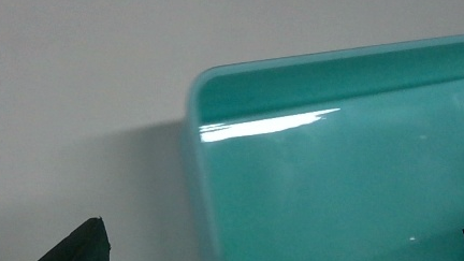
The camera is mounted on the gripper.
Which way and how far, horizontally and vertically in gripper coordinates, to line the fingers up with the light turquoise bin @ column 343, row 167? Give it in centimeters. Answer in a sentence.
The alignment correction needed for the light turquoise bin @ column 343, row 167 in the end effector's frame is 5.6 centimeters right and 9.7 centimeters down.
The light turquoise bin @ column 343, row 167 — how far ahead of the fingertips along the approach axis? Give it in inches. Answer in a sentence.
Counting only the direction the gripper points, the light turquoise bin @ column 343, row 167 is ahead of the jaw tips by 6.8 inches.
